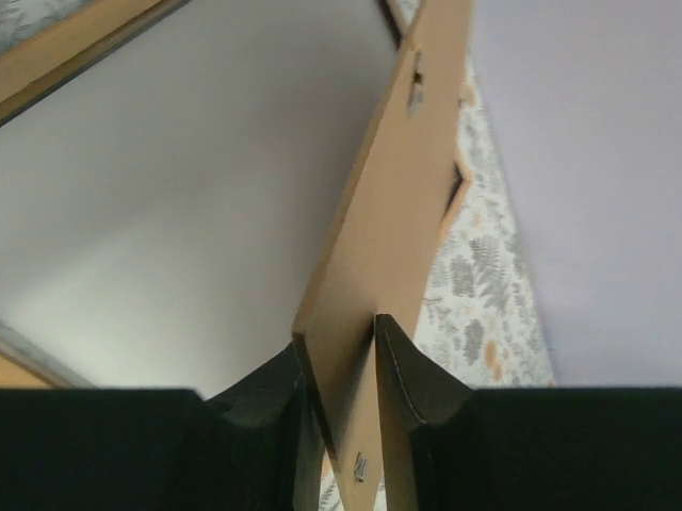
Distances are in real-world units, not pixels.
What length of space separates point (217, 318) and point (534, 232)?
54.8cm

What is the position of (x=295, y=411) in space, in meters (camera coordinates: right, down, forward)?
(-0.007, 0.024, 0.069)

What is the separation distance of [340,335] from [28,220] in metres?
0.200

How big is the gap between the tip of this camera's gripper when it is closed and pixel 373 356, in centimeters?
1.5

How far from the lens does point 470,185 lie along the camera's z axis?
0.585m

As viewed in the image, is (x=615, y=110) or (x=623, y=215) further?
(x=623, y=215)

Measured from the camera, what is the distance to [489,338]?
63.6 centimetres

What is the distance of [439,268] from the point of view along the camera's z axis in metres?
0.531

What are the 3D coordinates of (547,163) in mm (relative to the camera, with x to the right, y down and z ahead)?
(285, -127, 618)

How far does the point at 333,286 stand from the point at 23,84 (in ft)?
0.704

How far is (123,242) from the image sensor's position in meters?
0.269

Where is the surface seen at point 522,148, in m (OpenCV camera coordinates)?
(0.254, -0.149, 0.627)

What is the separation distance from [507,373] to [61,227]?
24.65 inches

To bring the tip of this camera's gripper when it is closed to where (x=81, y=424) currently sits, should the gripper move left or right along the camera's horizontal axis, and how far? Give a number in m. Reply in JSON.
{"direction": "left", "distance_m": 0.023}

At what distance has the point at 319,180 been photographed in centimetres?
38.5

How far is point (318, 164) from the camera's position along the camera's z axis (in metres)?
0.384

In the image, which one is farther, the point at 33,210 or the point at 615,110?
the point at 615,110

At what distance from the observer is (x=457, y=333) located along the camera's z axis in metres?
0.565

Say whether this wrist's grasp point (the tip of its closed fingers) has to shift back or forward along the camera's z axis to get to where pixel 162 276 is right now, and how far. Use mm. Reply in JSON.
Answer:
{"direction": "forward", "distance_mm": 138}

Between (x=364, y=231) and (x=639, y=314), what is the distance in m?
0.718

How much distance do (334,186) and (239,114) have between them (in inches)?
4.14

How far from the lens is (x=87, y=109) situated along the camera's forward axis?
25.4 cm

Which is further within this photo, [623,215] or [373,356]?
[623,215]

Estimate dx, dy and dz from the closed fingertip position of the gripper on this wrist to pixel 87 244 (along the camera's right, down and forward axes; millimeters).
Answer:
(-142, -26, 106)

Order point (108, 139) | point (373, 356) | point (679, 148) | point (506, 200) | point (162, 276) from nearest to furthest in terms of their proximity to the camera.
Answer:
point (373, 356), point (108, 139), point (162, 276), point (679, 148), point (506, 200)

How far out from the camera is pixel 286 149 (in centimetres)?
35.9

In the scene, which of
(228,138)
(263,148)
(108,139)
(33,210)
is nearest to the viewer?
(33,210)
